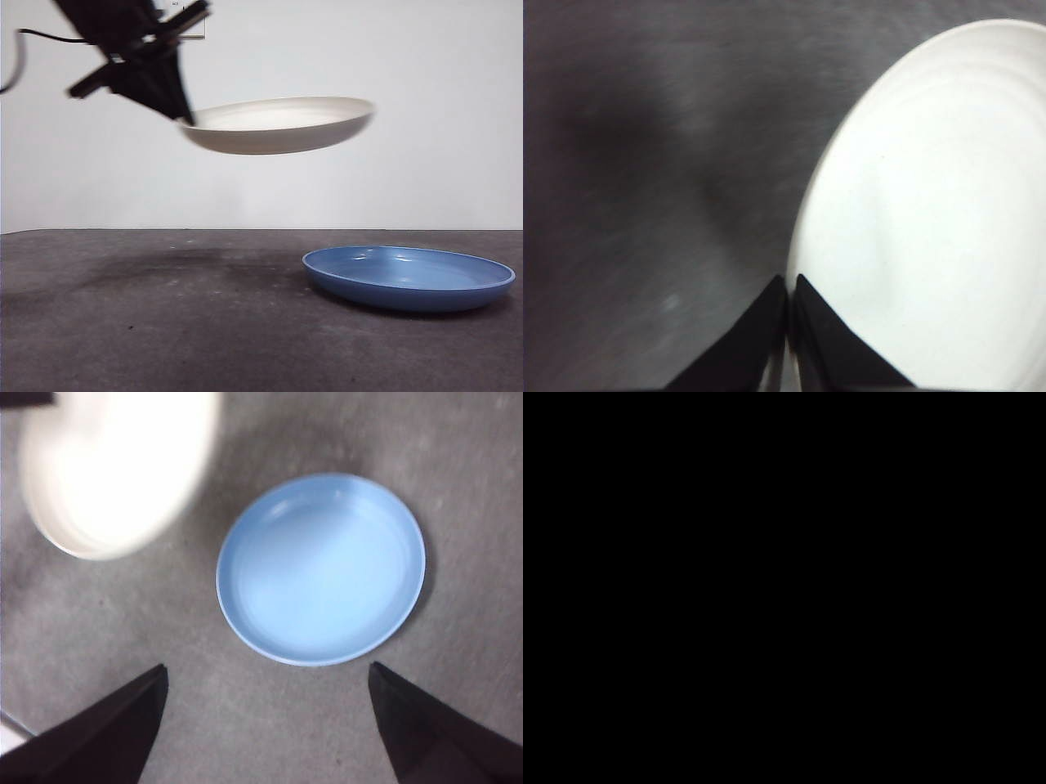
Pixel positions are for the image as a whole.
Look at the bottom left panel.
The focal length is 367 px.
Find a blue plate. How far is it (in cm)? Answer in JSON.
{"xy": [320, 567], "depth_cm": 37.4}
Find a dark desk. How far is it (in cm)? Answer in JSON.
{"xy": [98, 613], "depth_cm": 43.2}
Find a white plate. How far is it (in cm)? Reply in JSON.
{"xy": [118, 465], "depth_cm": 29.5}
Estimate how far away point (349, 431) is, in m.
0.441
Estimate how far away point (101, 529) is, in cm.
29.7
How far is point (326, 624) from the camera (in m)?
0.348
